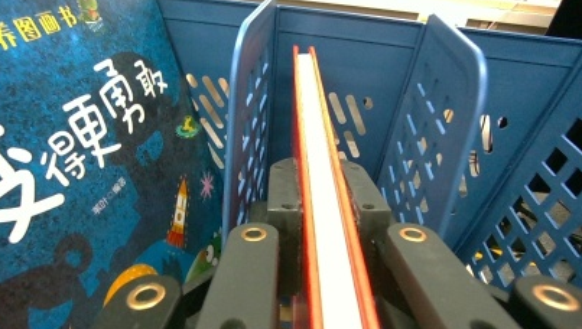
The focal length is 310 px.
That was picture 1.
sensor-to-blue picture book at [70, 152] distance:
0.118 m
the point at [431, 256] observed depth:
0.064 m
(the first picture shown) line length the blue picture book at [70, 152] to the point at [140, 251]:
0.061 m
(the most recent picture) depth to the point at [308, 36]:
0.176 m
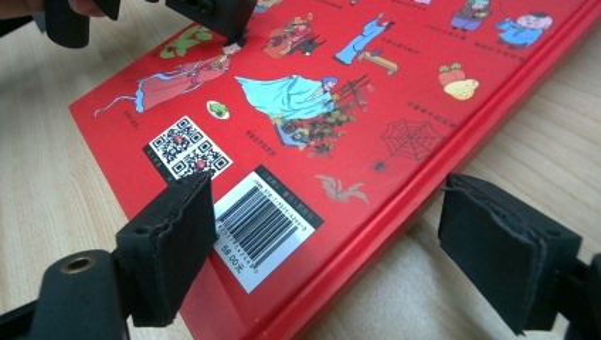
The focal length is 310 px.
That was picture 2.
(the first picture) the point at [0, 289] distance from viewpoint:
0.094 m
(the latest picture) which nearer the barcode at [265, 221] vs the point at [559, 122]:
The barcode at [265, 221]
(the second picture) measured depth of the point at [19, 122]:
0.212 m
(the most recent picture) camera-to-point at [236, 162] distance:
0.109 m
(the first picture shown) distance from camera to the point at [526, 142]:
0.193 m
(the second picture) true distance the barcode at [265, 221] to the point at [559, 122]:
0.128 m
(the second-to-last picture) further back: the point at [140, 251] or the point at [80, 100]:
The point at [140, 251]
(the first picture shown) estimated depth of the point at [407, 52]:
0.175 m
